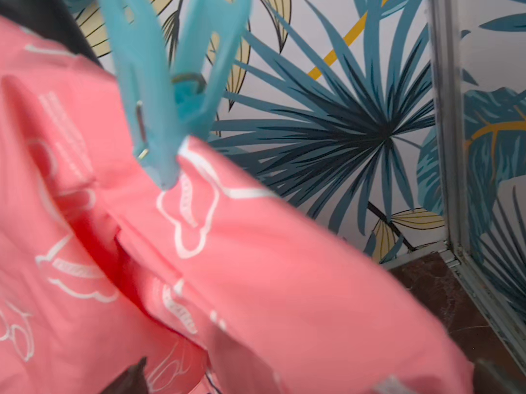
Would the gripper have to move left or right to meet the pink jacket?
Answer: left
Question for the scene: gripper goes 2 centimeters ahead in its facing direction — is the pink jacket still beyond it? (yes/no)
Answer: yes
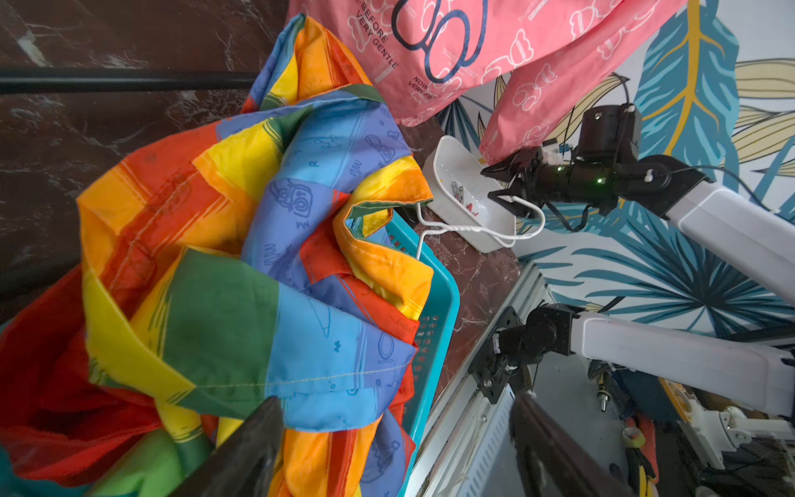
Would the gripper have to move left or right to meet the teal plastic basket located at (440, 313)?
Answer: right
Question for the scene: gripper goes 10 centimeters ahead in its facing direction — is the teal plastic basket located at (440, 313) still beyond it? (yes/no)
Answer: yes
